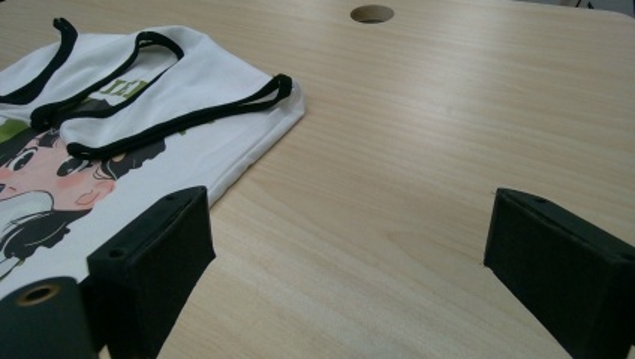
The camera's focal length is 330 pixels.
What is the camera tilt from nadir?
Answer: 40 deg
